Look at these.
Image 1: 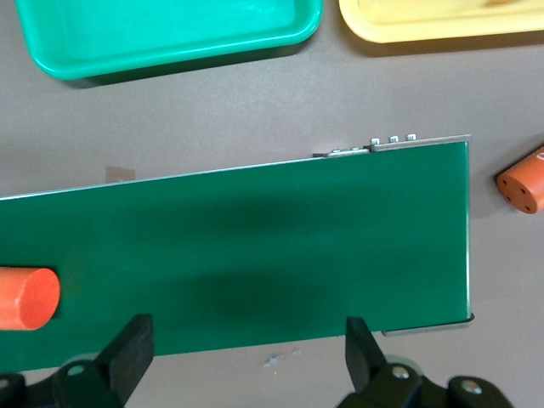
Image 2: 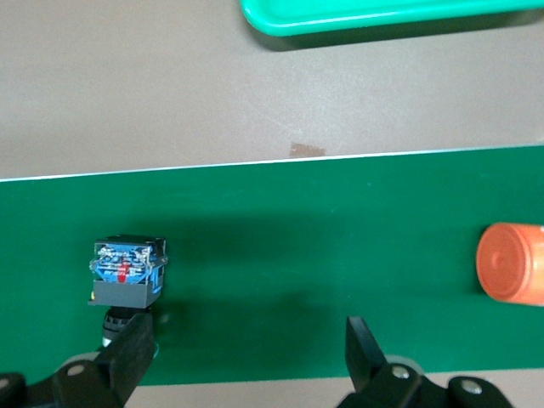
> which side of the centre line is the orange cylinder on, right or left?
right
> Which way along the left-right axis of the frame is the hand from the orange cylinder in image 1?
right
